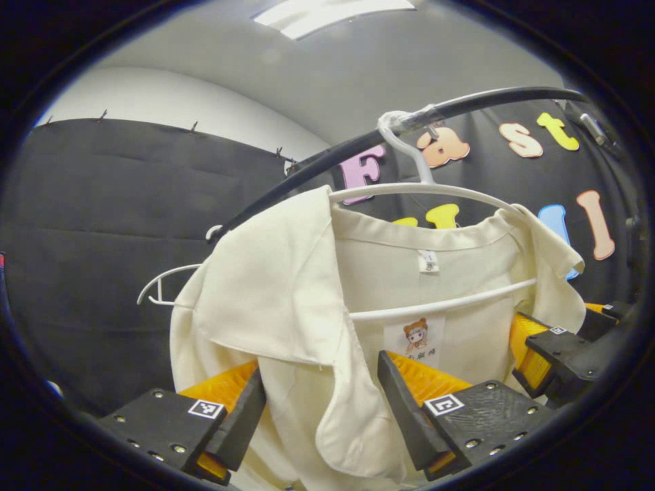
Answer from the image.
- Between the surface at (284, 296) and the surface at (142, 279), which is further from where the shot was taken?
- That's the surface at (142, 279).
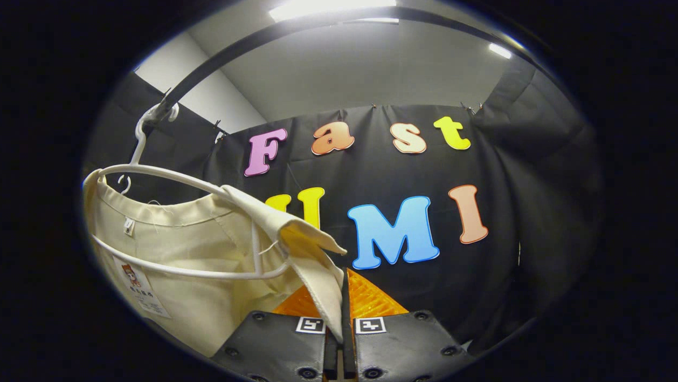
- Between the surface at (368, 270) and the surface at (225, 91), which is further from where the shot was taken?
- That's the surface at (225, 91).
